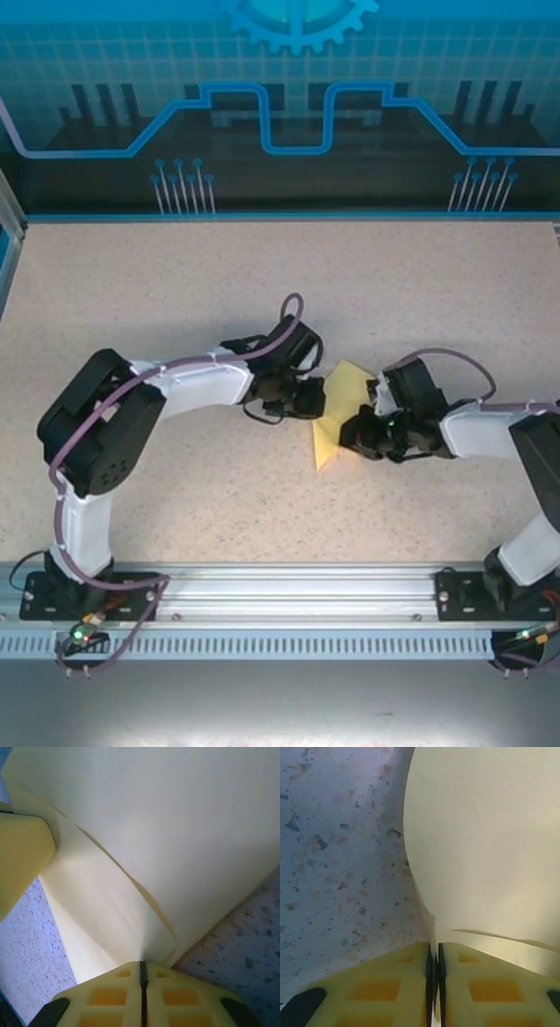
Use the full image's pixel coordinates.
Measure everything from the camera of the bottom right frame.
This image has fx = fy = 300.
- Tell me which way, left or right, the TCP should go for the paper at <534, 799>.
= right
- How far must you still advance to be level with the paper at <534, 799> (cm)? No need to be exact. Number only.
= 4
